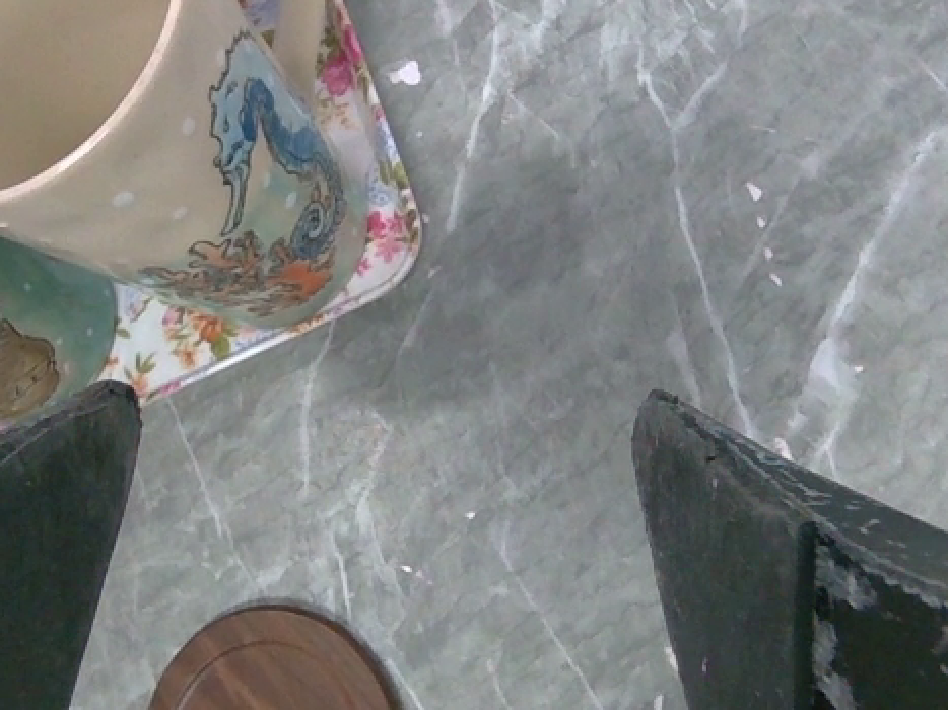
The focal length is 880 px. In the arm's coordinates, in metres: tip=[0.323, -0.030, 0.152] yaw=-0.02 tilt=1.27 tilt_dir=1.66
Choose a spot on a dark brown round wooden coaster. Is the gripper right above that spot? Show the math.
Dark brown round wooden coaster: at (271, 706)
Spot straight below the gripper: (542, 507)
Error right in the picture: about -0.088 m
Error up in the picture: about -0.060 m
Picture right, in the arm's axes = (cos(yaw), sin(yaw)) = (cos(-0.02), sin(-0.02)) = (1.000, -0.020)
Picture up, in the arm's axes = (-sin(yaw), cos(yaw)) = (0.020, 1.000)
Move = error right * picture right + error up * picture up = -0.088 * (1.000, -0.020) + (-0.060) * (0.020, 1.000) = (-0.089, -0.058) m
New position = tip + move = (0.323, -0.030) + (-0.089, -0.058) = (0.234, -0.088) m
Length of the move = sqrt((-0.089)^2 + (-0.058)^2) = 0.106 m
Lined up (within 0.02 m)? 0.106 >= 0.02, so no
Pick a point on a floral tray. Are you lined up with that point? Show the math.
Floral tray: at (175, 343)
Spot straight below the gripper: (542, 507)
Error right in the picture: about -0.136 m
Error up in the picture: about 0.064 m
Picture right, in the arm's axes = (cos(yaw), sin(yaw)) = (cos(-0.02), sin(-0.02)) = (1.000, -0.020)
Picture up, in the arm's axes = (-sin(yaw), cos(yaw)) = (0.020, 1.000)
Move = error right * picture right + error up * picture up = -0.136 * (1.000, -0.020) + 0.064 * (0.020, 1.000) = (-0.135, 0.067) m
New position = tip + move = (0.323, -0.030) + (-0.135, 0.067) = (0.188, 0.037) m
Length of the move = sqrt((-0.135)^2 + 0.067^2) = 0.151 m
Lined up (within 0.02 m)? 0.151 >= 0.02, so no
